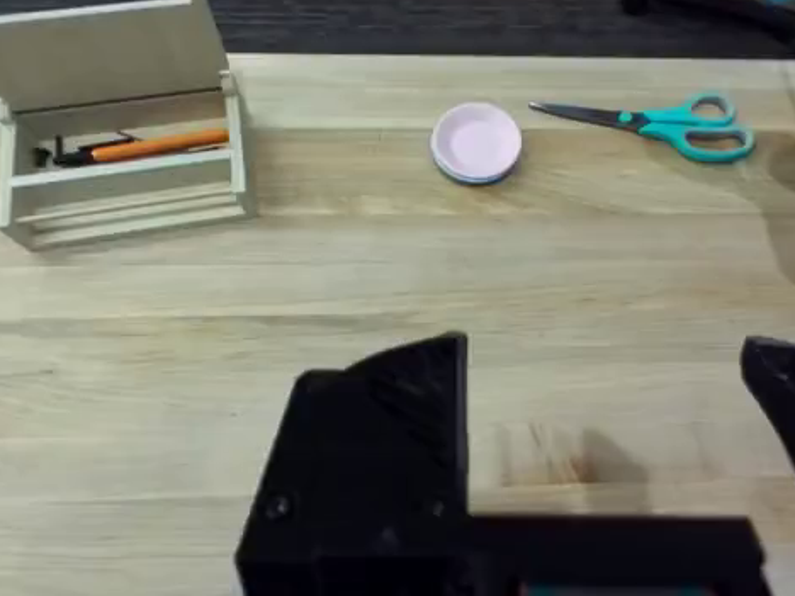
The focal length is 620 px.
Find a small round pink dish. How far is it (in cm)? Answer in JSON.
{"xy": [476, 143], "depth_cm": 56.6}
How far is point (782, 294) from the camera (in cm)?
52.9
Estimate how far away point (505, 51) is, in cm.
181.0
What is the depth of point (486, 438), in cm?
46.9
